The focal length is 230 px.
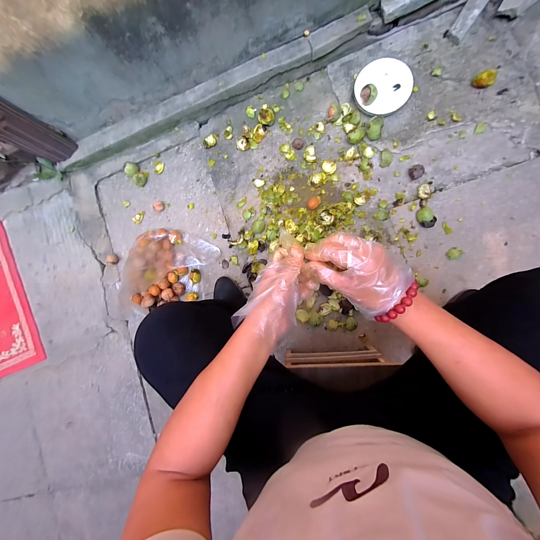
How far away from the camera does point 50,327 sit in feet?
2.982

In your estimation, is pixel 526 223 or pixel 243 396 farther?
pixel 526 223

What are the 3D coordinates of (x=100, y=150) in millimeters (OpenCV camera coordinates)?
(-598, -423, 831)

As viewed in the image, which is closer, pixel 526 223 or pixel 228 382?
pixel 228 382

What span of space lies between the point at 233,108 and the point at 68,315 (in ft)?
3.228

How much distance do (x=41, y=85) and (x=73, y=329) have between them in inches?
31.05

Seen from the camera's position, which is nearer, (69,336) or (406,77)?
(406,77)

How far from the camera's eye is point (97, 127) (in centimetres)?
81.2

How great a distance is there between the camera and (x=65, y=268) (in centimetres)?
89.8

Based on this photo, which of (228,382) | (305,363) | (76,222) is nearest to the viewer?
(228,382)

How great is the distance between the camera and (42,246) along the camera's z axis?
0.910 meters

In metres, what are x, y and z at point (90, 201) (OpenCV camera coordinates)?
(-0.675, -0.259, 0.889)

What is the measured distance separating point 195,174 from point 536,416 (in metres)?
0.946

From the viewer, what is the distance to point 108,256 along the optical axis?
0.865 m

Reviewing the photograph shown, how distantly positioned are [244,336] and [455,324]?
0.853 ft

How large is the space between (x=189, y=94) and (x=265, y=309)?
833 millimetres

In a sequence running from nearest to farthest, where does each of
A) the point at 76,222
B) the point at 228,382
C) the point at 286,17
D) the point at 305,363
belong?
the point at 228,382, the point at 305,363, the point at 286,17, the point at 76,222

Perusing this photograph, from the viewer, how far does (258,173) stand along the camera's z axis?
81.4 centimetres

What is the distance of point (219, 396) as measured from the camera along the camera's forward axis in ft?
0.956

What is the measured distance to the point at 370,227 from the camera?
2.473 ft

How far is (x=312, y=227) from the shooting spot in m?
0.745

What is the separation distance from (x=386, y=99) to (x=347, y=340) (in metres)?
0.776

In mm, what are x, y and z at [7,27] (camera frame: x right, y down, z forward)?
(-570, -526, 513)
